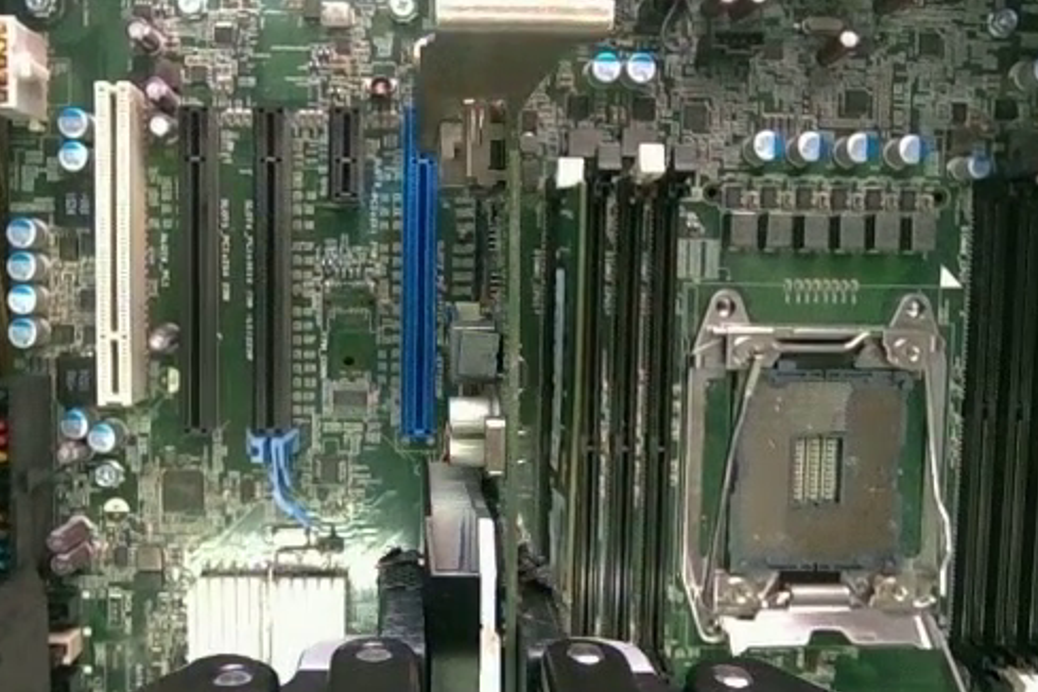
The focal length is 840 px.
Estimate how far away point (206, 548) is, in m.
0.239
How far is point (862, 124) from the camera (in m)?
0.237
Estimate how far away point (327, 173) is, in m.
0.230
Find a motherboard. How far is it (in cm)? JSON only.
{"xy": [686, 313], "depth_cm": 23.8}
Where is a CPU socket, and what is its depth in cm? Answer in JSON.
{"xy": [814, 514], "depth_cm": 24.1}
